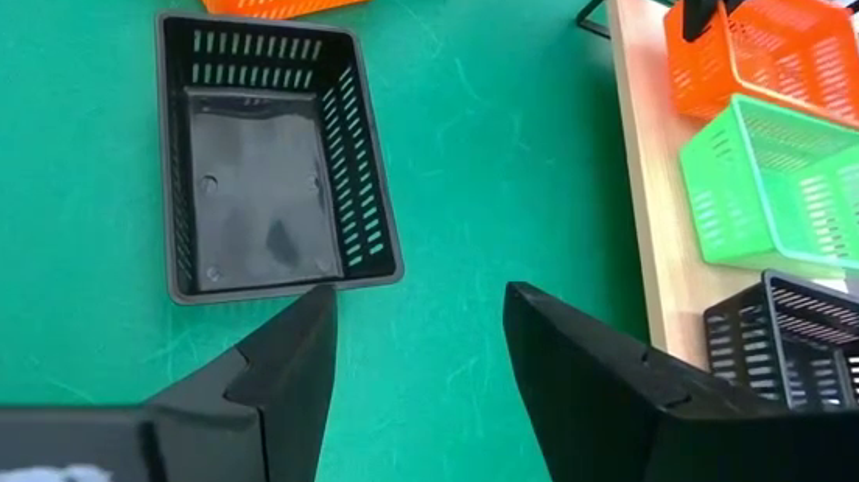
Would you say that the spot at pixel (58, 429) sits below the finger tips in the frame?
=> Yes
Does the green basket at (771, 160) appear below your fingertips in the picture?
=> No
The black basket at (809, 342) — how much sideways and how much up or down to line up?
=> 29.8 cm right, 15.0 cm down
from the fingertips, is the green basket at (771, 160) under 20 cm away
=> No
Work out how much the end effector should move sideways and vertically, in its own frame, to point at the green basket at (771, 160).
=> 29.5 cm right, 3.8 cm down
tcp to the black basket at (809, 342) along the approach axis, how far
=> Approximately 20.1 cm
